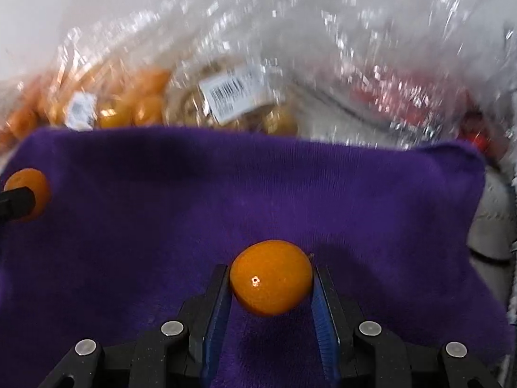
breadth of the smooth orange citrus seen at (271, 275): 0.03m.
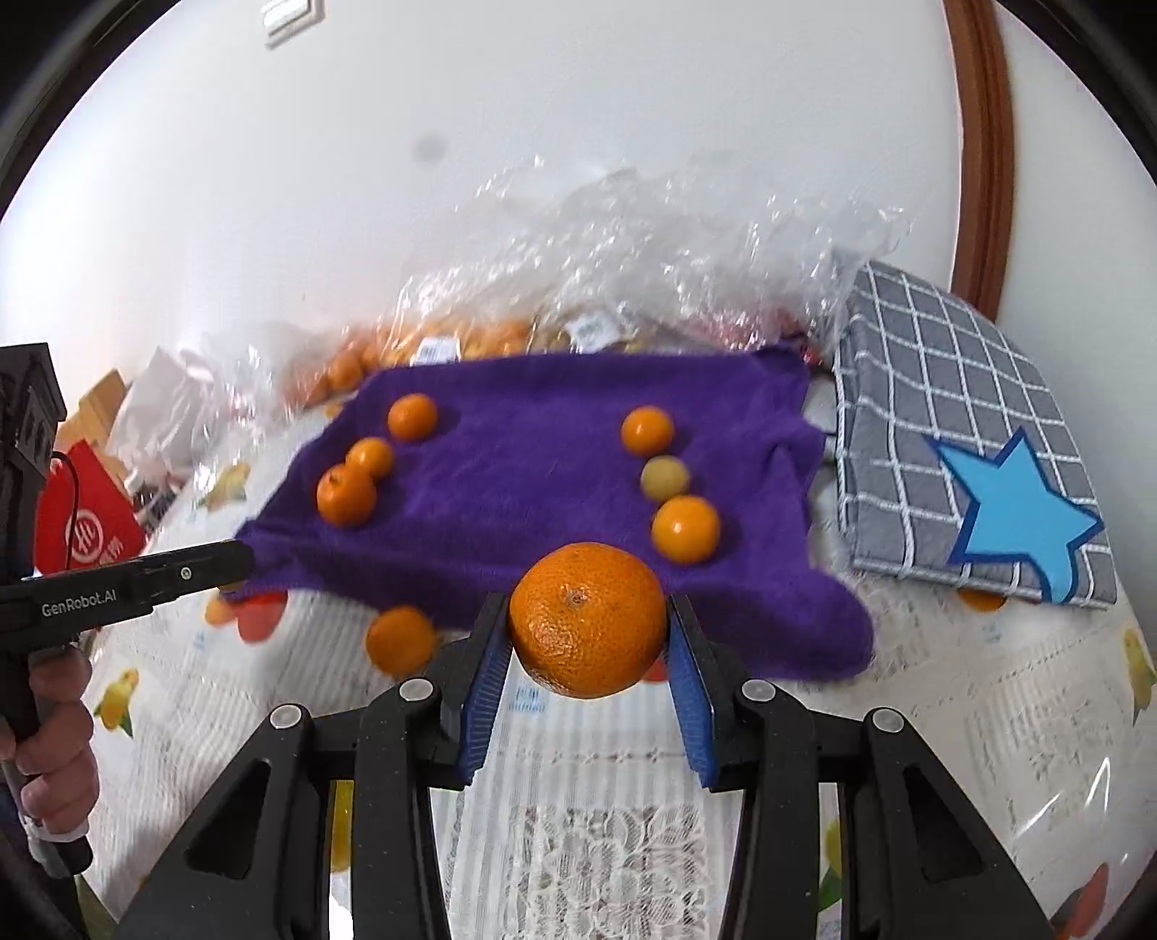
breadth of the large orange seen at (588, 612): 0.04m.
